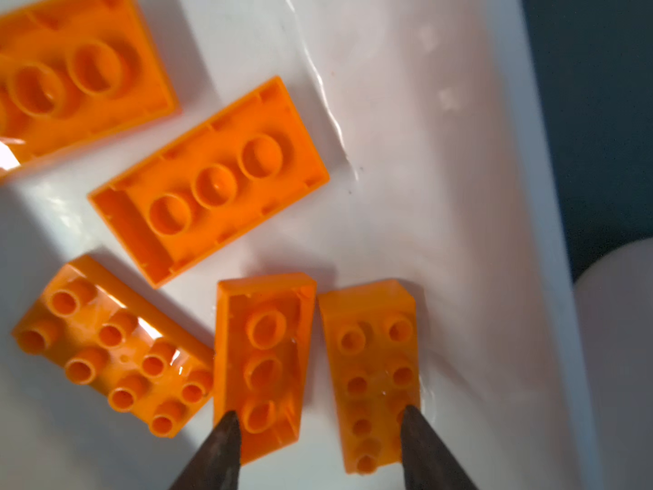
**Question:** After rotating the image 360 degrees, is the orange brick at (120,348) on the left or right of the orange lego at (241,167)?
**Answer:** left

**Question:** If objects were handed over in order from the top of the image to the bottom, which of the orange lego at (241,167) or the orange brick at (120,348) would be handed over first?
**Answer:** the orange lego

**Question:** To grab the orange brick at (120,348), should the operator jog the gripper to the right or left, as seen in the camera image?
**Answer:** left

